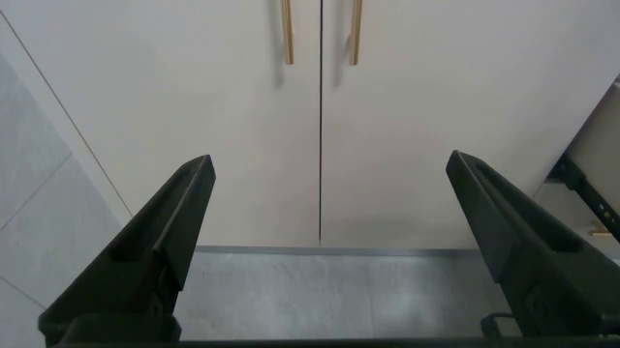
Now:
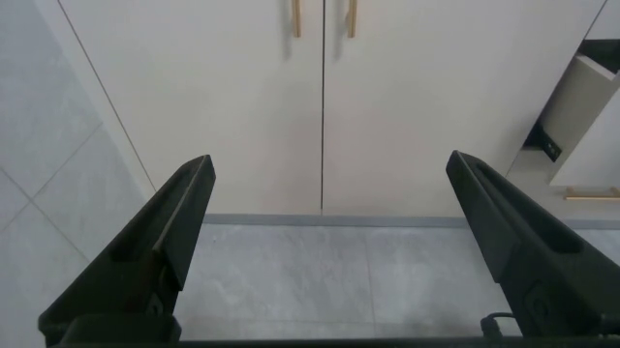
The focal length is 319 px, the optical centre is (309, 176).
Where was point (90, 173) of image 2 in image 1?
[55, 213]
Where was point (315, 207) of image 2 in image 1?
[313, 238]
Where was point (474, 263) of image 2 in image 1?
[486, 298]
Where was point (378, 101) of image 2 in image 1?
[384, 132]
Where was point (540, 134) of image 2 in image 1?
[566, 167]
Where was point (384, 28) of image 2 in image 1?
[392, 52]
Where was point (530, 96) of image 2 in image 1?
[558, 126]
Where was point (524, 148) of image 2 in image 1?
[547, 180]
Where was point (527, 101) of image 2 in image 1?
[554, 131]
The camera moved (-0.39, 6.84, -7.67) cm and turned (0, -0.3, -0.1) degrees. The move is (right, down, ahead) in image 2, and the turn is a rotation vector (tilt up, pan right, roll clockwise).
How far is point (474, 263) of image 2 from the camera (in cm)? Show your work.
In image 1: (486, 298)
Lens distortion: small
Without the rotation = (486, 298) rotated by (0, 0.3, 0.1) degrees = (488, 299)
Disparity in y = 299 - 263 = 36 px
Pixels from centre = 299 - 176 = 123 px
Depth = (focal length * move down - pixels from centre * move ahead) / disparity = (319 * 6.84 - 123 * (-7.67)) / 36 = (2181.96 - (-943.41)) / 36 = 3125.37 / 36 = 86.8 cm
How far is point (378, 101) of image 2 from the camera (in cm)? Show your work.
In image 1: (384, 132)
Lens distortion: small
Without the rotation = (384, 132) rotated by (0, 0.3, 0.1) degrees = (386, 132)
Disparity in y = 132 - 101 = 31 px
Pixels from centre = 132 - 176 = -44 px
Depth = (focal length * move down - pixels from centre * move ahead) / disparity = (319 * 6.84 - (-44) * (-7.67)) / 31 = (2181.96 - 337.48) / 31 = 1844.48 / 31 = 59.5 cm
